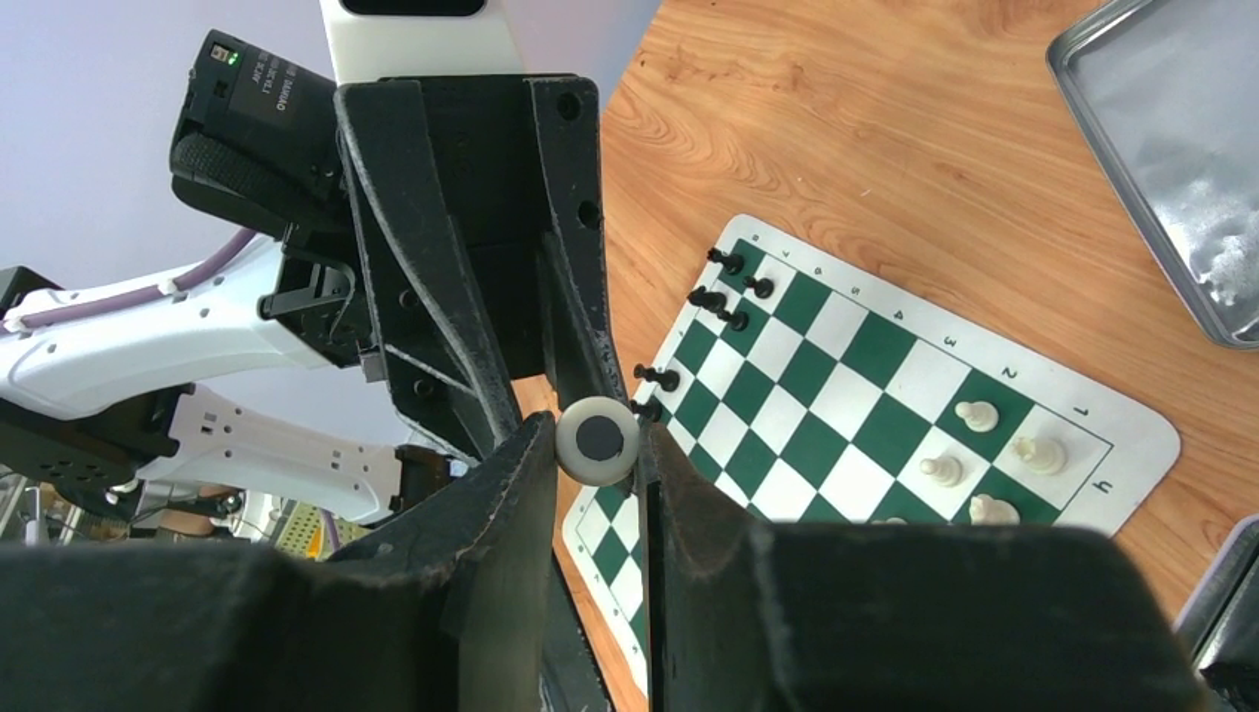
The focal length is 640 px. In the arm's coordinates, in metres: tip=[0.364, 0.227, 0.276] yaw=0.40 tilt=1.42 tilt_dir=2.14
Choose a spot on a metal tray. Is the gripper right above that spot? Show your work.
Metal tray: pixel (1155, 60)
Where the gripper would land: (1024, 552)
Offset right in the picture ≈ 0.121 m
Offset up in the picture ≈ 0.217 m
Picture right, in the arm's axes = (cos(yaw), sin(yaw)) = (cos(0.40), sin(0.40)) = (0.921, 0.389)
Picture up, in the arm's axes = (-sin(yaw), cos(yaw)) = (-0.389, 0.921)
Move = offset right * picture right + offset up * picture up = 0.121 * (0.921, 0.389) + 0.217 * (-0.389, 0.921) = (0.027, 0.247) m
Target = tip + move = (0.364, 0.227) + (0.027, 0.247) = (0.391, 0.474) m
Length of the move = sqrt(0.027^2 + 0.247^2) = 0.248 m
Lined up (within 0.02 m)? 0.248 >= 0.02, so no
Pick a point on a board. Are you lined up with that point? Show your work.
Board: pixel (806, 414)
Where the gripper would land: (1024, 552)
Offset right in the picture ≈ -0.107 m
Offset up in the picture ≈ 0.102 m
Picture right, in the arm's axes = (cos(yaw), sin(yaw)) = (cos(0.40), sin(0.40)) = (0.921, 0.389)
Picture up, in the arm's axes = (-sin(yaw), cos(yaw)) = (-0.389, 0.921)
Move = offset right * picture right + offset up * picture up = -0.107 * (0.921, 0.389) + 0.102 * (-0.389, 0.921) = (-0.138, 0.052) m
Target = tip + move = (0.364, 0.227) + (-0.138, 0.052) = (0.226, 0.279) m
Length of the move = sqrt((-0.138)^2 + 0.052^2) = 0.147 m
Lined up (within 0.02 m)? 0.147 >= 0.02, so no
